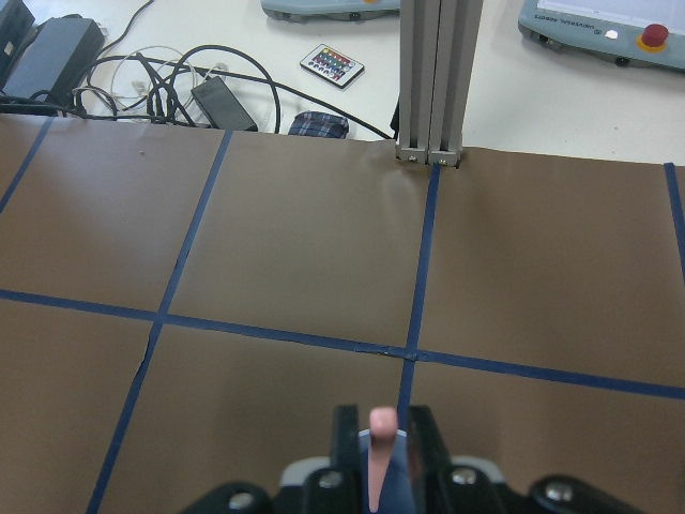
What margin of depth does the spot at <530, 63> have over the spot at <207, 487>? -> 29 cm behind.
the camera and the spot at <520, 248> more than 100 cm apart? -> Nope.
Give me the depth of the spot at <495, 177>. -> I'd estimate 53 cm.
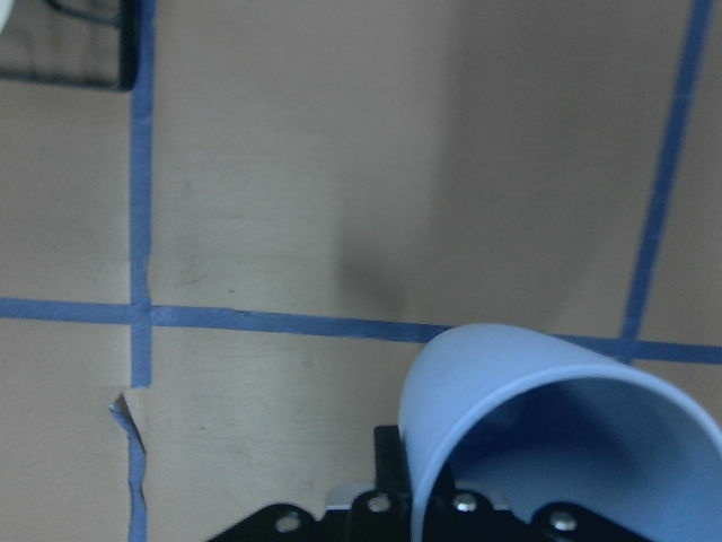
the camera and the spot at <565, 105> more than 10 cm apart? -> Yep.
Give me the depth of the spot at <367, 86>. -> I'd estimate 24 cm.
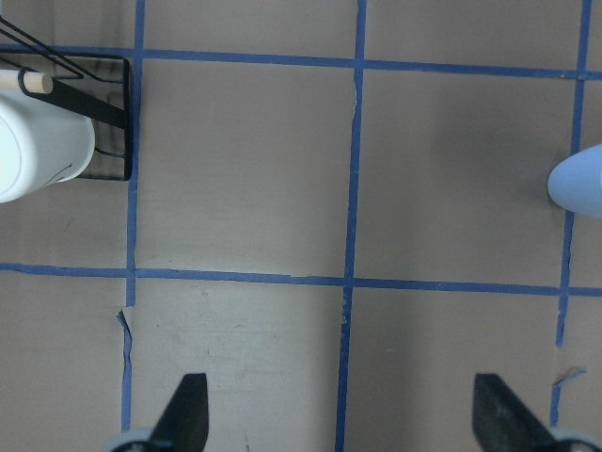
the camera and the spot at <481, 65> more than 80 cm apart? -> Nope.
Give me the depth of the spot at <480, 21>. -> I'd estimate 47 cm.
